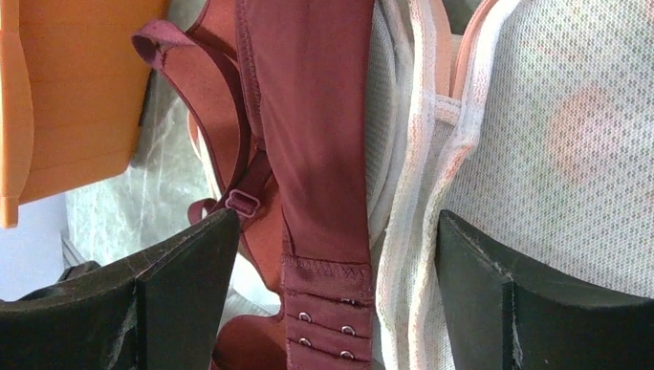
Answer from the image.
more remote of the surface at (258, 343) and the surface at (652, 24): surface at (258, 343)
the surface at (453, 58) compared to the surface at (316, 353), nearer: surface at (453, 58)
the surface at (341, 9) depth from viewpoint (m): 0.13
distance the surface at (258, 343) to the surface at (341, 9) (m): 0.16
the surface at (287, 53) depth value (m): 0.14
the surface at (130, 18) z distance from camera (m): 0.29
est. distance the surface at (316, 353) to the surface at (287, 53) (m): 0.11
